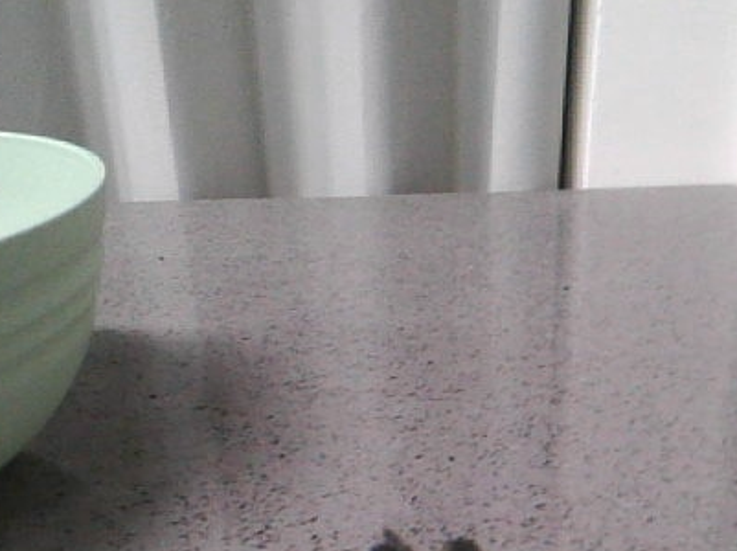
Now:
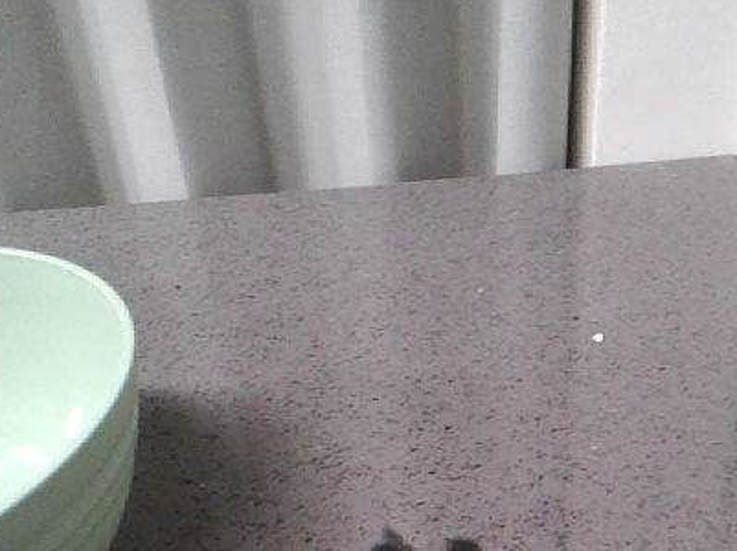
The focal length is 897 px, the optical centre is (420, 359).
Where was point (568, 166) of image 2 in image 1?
[561, 188]
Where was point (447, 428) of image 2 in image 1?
[430, 364]
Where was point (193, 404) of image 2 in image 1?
[165, 340]
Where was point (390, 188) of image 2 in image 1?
[383, 198]
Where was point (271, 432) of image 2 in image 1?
[245, 363]
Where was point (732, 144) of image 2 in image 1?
[722, 173]
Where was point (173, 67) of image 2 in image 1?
[176, 61]
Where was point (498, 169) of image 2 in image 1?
[492, 187]
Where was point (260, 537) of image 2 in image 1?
[224, 440]
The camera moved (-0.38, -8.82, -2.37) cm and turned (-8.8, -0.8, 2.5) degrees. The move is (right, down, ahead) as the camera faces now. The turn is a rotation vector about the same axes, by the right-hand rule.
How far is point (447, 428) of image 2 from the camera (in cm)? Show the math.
Same point in image 1: (430, 364)
Lens distortion: small
Corrected for the turn = (430, 364) rotated by (8.8, 0.8, -2.5) degrees = (440, 225)
Disparity in y = 225 - 428 = -203 px
Pixels from centre = 225 - 359 = -134 px
Depth = (focal length * move down - pixels from centre * move ahead) / disparity = (897 * (-8.82) - (-134) * (-2.37)) / (-203) = (-7911.54 - 317.58) / (-203) = -8229.12 / (-203) = 40.5 cm
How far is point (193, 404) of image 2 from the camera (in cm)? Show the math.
Same point in image 1: (165, 340)
Lens distortion: small
Corrected for the turn = (165, 340) rotated by (8.8, 0.8, -2.5) degrees = (171, 212)
Disparity in y = 212 - 404 = -192 px
Pixels from centre = 212 - 359 = -147 px
Depth = (focal length * move down - pixels from centre * move ahead) / disparity = (897 * (-8.82) - (-147) * (-2.37)) / (-192) = (-7911.54 - 348.39) / (-192) = -8259.93 / (-192) = 43.0 cm
